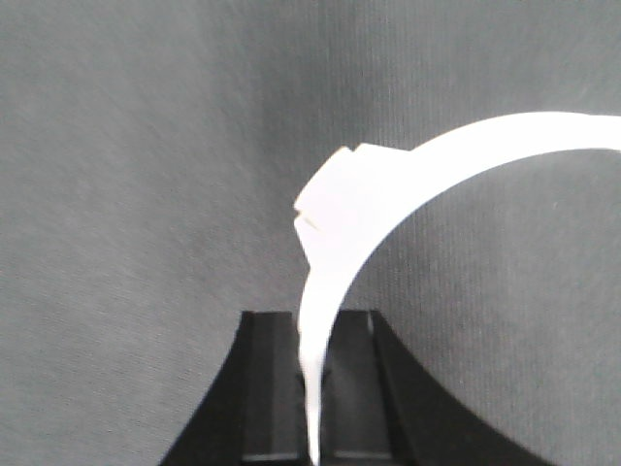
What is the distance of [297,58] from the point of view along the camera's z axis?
0.235m

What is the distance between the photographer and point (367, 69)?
23.1 centimetres

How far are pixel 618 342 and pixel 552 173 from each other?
82 mm

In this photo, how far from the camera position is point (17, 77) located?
249mm

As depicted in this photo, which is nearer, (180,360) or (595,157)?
(595,157)

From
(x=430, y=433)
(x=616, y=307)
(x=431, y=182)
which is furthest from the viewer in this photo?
(x=616, y=307)

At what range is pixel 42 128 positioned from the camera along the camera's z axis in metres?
0.248

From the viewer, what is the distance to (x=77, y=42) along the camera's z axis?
0.246 metres

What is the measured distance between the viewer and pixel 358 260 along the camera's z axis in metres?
0.102

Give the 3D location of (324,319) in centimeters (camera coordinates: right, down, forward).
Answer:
(0.3, 2.2, 10.1)

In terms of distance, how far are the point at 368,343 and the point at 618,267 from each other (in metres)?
0.174

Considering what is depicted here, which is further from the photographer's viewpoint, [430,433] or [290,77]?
[290,77]

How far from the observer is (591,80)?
0.220 m

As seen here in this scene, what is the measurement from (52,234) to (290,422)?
0.210 meters

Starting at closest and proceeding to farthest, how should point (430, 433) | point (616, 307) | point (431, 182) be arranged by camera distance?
1. point (430, 433)
2. point (431, 182)
3. point (616, 307)

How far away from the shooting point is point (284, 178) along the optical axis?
23.6 centimetres

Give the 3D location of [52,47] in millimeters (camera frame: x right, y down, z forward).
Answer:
(-131, -87, 247)

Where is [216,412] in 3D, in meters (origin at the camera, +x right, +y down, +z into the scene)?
(-0.016, 0.033, 0.081)

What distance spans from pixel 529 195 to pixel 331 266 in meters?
0.155

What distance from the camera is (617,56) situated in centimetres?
21.9

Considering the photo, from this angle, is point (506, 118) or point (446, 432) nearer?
point (446, 432)

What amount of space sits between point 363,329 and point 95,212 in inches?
7.39
